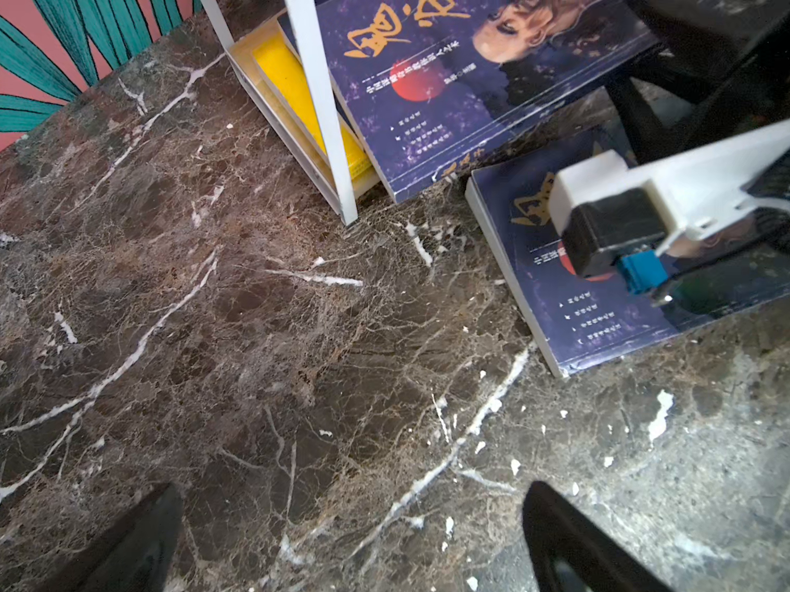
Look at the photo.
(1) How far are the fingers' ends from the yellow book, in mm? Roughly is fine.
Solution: roughly 305 mm
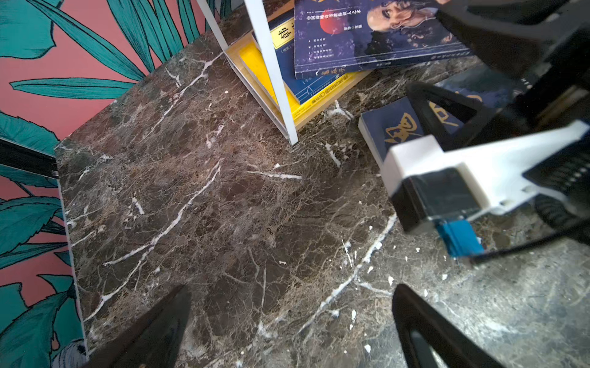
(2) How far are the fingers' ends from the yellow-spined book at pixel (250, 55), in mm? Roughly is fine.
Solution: roughly 317 mm
